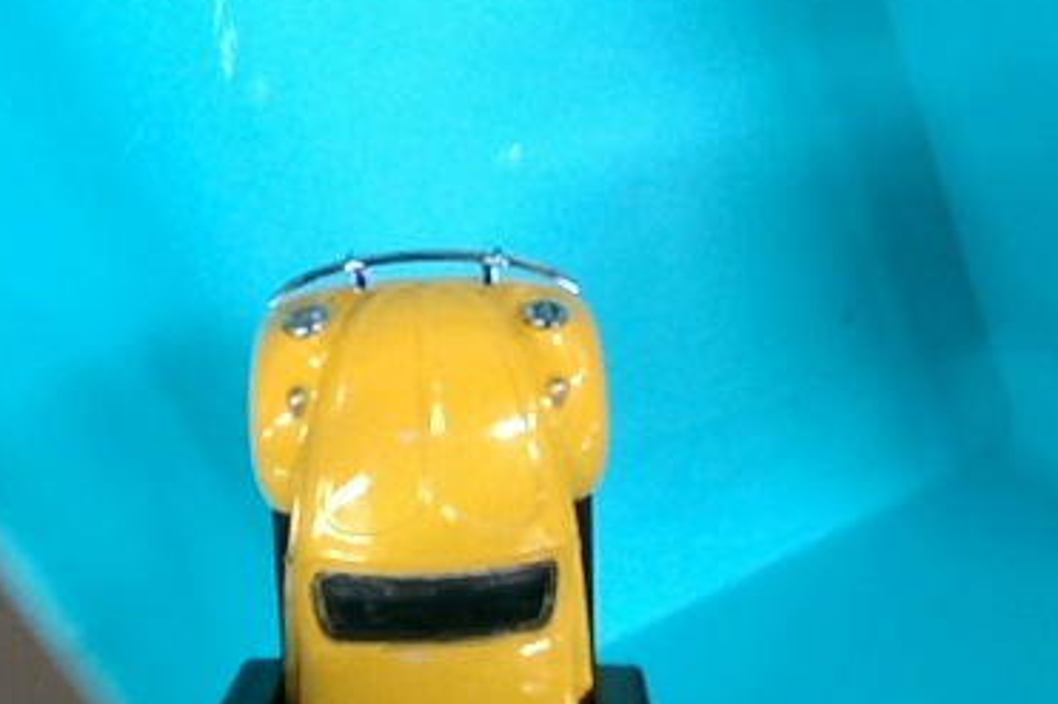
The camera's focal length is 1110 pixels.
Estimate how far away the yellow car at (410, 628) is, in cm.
14.2
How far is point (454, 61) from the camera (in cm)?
28.6
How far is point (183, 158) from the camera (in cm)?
28.2
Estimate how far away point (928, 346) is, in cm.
32.9
